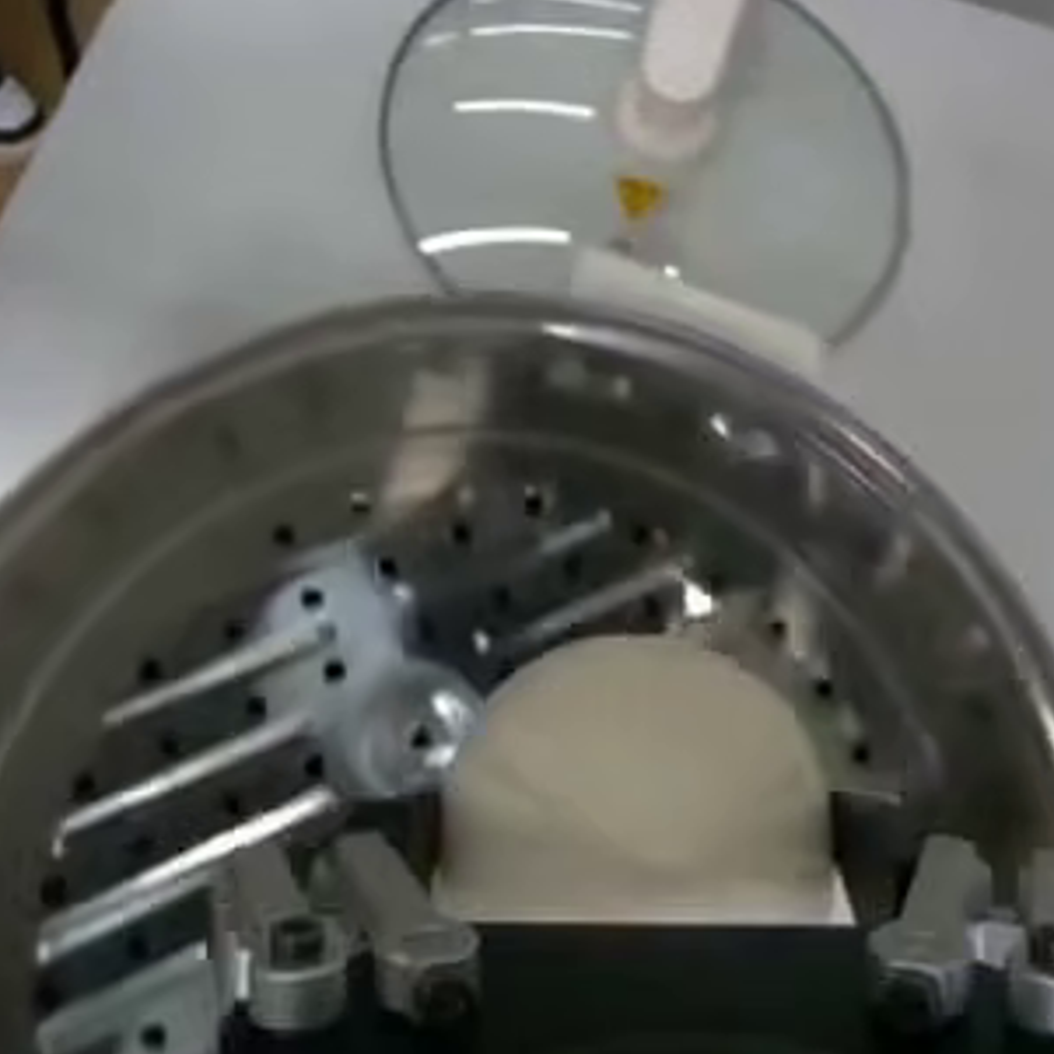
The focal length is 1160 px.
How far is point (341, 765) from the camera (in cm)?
32.6
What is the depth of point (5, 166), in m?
1.403
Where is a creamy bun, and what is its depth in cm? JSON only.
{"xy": [632, 782], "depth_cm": 23.2}
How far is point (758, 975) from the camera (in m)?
0.157
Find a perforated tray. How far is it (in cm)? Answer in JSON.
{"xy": [204, 772], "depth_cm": 31.9}
